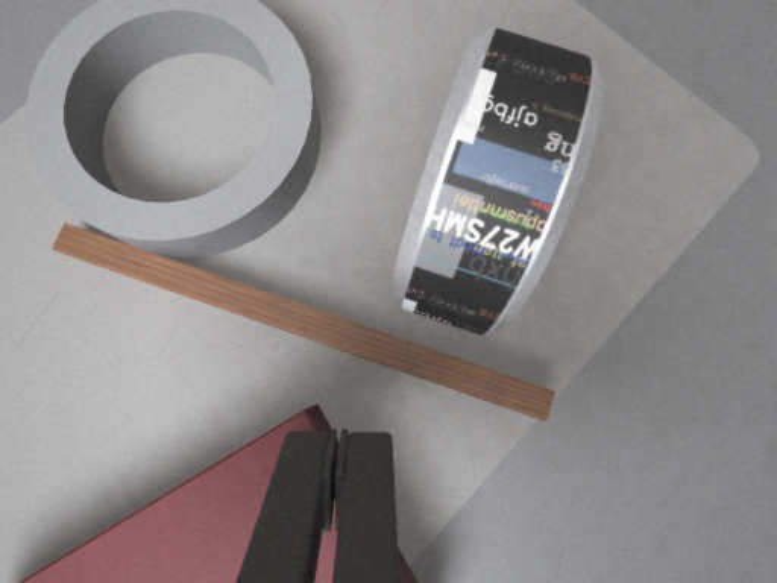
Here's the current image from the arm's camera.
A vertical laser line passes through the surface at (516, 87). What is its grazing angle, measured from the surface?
80°
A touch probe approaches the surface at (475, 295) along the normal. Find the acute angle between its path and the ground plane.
30°
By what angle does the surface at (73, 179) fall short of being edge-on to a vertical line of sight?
90°
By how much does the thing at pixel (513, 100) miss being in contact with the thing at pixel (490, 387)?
16mm
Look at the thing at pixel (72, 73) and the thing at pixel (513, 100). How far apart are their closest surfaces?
47mm
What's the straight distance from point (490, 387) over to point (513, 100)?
99mm
